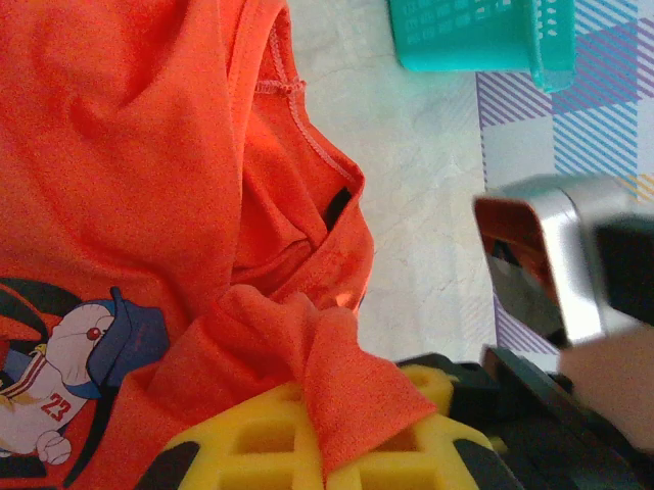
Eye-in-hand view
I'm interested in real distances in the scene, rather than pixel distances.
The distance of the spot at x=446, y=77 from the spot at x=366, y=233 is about two hundred fifty-three millimetres.
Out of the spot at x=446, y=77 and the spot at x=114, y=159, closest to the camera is the spot at x=114, y=159.
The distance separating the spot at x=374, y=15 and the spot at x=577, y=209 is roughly two hundred fifty-nine millimetres.
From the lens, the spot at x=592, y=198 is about ninety millimetres away.
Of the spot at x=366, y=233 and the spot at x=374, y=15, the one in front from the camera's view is the spot at x=366, y=233.
